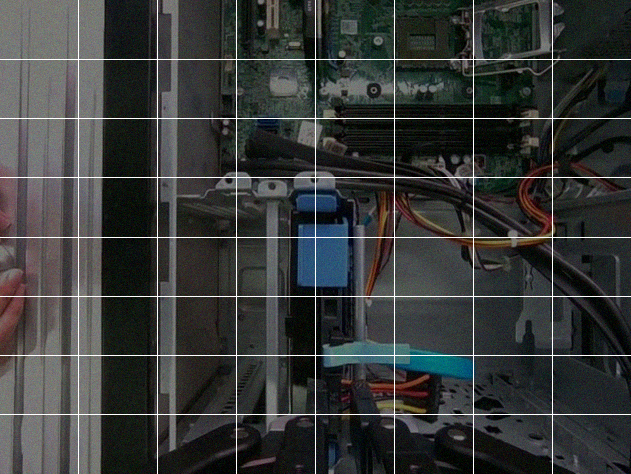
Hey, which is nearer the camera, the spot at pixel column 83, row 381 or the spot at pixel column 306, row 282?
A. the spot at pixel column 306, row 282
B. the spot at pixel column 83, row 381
A. the spot at pixel column 306, row 282
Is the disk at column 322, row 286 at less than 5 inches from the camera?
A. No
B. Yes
A. No
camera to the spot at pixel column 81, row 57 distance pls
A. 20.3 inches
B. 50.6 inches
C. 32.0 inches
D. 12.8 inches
D. 12.8 inches
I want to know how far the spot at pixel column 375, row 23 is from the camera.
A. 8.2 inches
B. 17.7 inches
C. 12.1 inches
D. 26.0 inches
C. 12.1 inches
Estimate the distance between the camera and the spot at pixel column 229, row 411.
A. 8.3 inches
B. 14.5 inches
A. 8.3 inches
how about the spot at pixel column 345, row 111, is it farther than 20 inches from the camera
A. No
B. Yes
A. No
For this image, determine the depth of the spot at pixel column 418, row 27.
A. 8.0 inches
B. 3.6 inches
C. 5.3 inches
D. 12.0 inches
D. 12.0 inches
